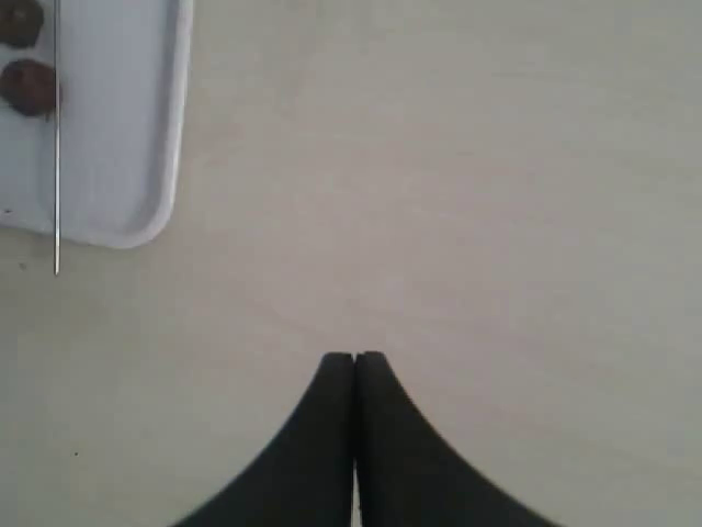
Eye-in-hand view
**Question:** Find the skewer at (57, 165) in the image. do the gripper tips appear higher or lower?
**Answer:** lower

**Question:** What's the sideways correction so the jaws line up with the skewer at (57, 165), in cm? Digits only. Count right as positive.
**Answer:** -15

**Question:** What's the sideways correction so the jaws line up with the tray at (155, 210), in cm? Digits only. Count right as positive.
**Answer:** -10

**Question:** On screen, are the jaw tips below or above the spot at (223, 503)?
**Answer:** above

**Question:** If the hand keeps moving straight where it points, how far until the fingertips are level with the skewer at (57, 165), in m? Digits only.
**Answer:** 0.18

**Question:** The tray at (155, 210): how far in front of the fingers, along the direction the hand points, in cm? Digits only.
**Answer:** 16

